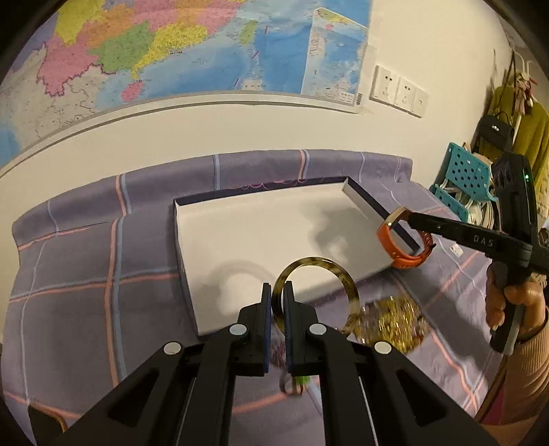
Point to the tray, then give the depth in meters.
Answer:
(363, 195), 0.339 meters

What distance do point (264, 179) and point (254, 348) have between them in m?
0.342

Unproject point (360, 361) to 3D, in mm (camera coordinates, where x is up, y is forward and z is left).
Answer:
(-46, 63, -31)

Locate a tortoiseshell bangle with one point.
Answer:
(347, 284)

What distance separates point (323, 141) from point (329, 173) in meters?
0.072

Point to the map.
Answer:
(171,45)

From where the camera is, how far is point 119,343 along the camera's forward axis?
142 millimetres

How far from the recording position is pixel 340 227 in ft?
0.985

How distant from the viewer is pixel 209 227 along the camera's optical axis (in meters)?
0.267

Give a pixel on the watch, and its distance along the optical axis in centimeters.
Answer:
(394,247), 17.9 centimeters

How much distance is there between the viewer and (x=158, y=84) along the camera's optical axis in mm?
211

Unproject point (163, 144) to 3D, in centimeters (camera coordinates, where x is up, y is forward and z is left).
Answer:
(15.0, 28.2, 18.1)

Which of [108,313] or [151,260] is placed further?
[151,260]

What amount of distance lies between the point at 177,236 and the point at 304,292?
0.153m

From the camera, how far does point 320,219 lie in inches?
12.12

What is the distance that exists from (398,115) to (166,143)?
0.549 m

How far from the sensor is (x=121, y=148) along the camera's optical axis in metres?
0.250

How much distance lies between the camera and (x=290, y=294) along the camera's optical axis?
0.108 meters

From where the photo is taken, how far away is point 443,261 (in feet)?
0.908

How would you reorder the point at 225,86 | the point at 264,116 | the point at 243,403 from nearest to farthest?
the point at 243,403 → the point at 225,86 → the point at 264,116

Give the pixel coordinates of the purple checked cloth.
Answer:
[69, 274]

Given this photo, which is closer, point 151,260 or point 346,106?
point 151,260
